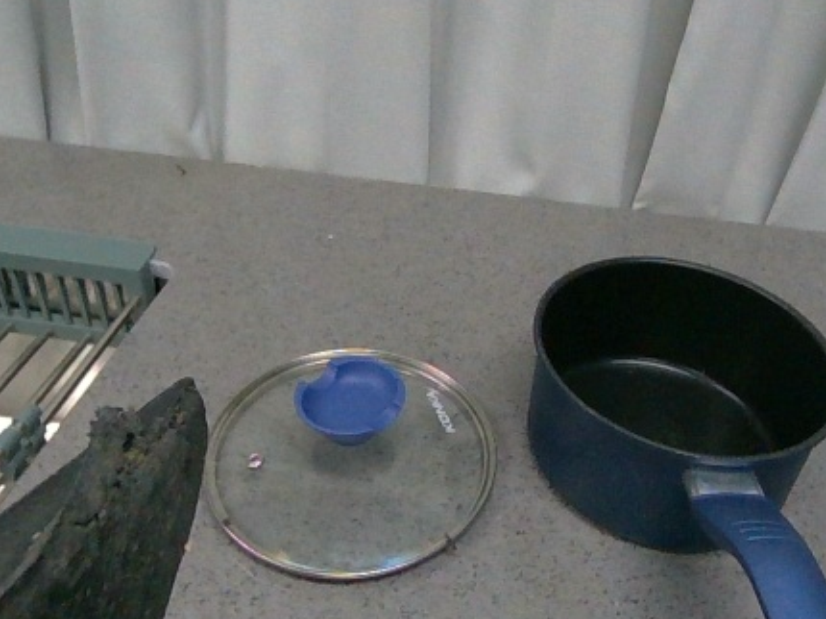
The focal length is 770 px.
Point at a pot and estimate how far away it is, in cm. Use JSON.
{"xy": [686, 391], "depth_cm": 50.9}
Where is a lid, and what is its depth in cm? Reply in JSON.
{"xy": [319, 504], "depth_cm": 42.2}
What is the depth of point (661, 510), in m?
0.385
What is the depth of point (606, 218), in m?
0.714
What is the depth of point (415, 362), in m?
0.515
